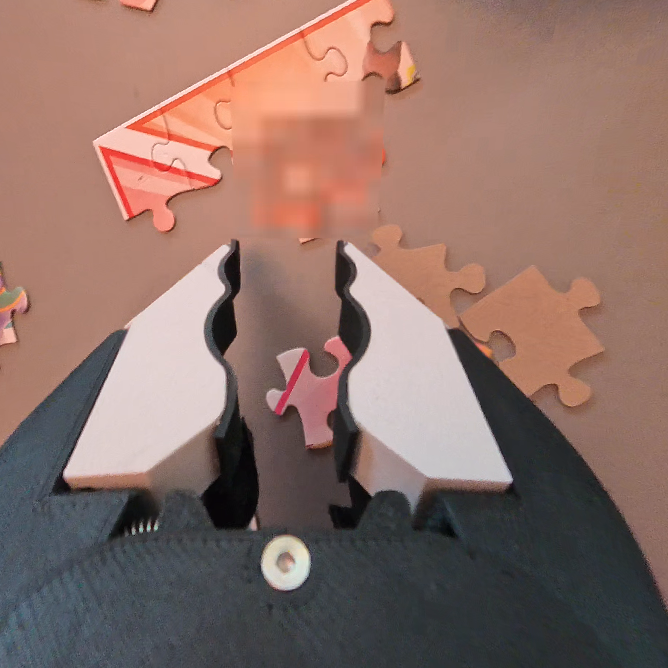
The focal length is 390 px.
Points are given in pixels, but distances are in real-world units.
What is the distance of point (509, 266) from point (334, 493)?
112 millimetres

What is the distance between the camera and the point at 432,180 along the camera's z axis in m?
0.149

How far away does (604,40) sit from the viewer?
0.455 feet

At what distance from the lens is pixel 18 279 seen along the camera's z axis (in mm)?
163

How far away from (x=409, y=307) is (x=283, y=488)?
0.107 meters

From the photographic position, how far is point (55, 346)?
168 mm

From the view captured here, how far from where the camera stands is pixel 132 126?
0.149 metres

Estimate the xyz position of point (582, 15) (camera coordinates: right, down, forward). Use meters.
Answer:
(0.087, -0.113, 0.137)

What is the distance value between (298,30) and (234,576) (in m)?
0.174

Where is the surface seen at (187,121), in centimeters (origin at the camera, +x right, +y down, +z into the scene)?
(-6.1, -8.9, 14.8)

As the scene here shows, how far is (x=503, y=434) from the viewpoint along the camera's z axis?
0.075m

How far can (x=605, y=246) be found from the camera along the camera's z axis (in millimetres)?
150

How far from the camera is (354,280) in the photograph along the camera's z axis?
0.113 meters

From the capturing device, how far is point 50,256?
0.527 ft

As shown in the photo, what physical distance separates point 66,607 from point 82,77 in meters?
0.191

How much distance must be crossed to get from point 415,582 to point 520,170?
0.143 meters

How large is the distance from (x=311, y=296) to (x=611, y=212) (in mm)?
111

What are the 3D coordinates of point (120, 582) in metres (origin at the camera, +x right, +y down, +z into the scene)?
(-0.026, 0.029, 0.048)
